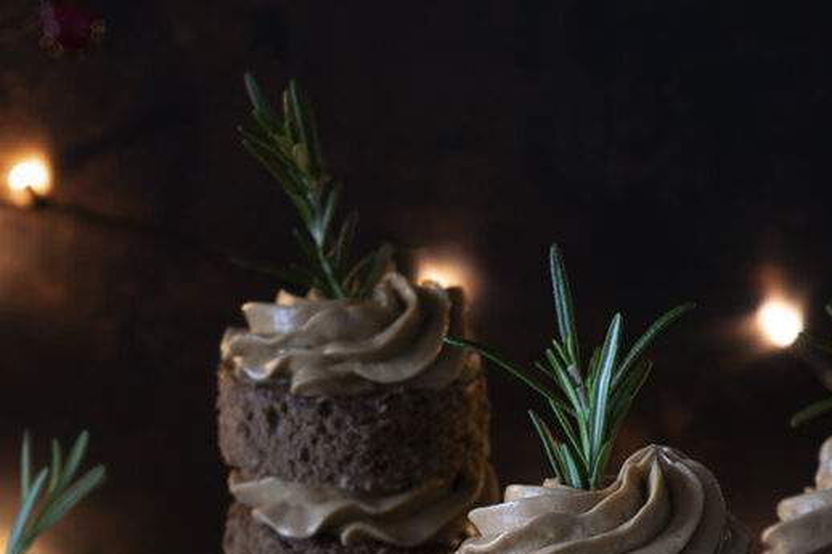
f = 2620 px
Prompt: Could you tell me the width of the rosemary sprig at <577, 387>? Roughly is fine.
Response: Approximately 0.04 metres.

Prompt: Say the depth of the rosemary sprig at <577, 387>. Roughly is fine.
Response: Approximately 0.55 metres.

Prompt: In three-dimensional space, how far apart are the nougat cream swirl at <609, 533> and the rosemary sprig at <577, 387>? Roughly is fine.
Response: Approximately 0.04 metres.

